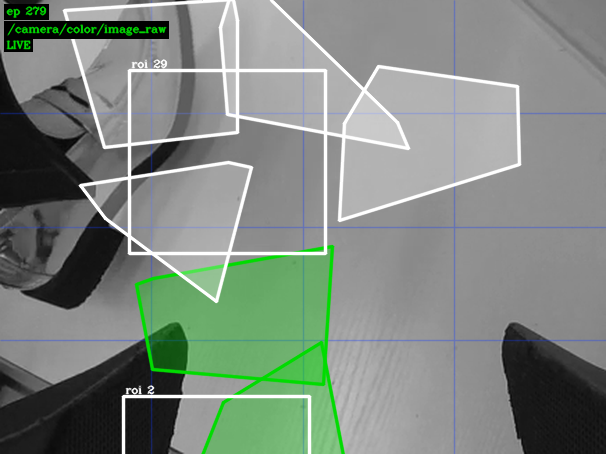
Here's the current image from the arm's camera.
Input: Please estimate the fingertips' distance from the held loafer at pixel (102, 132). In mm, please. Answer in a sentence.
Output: Measured from the fingertips, the held loafer at pixel (102, 132) is 332mm away.
